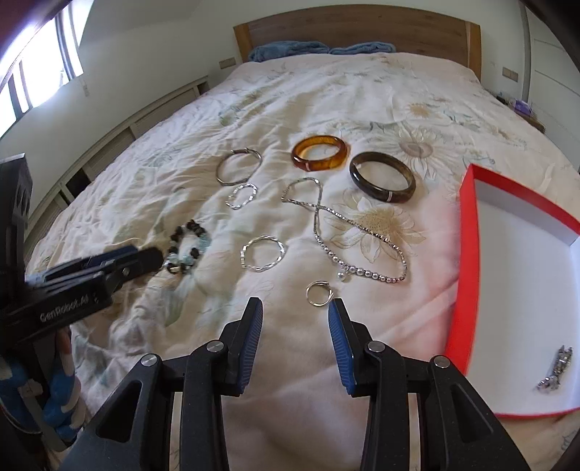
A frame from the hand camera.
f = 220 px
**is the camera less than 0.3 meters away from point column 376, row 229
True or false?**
true

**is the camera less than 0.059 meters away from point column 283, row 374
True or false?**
false

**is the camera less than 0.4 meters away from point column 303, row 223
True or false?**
true

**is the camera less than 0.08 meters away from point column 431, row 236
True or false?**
false

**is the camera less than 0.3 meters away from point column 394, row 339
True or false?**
true

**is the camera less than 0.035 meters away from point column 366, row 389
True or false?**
false

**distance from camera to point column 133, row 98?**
about 0.976 meters

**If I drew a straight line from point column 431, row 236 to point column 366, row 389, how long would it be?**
about 0.155 meters

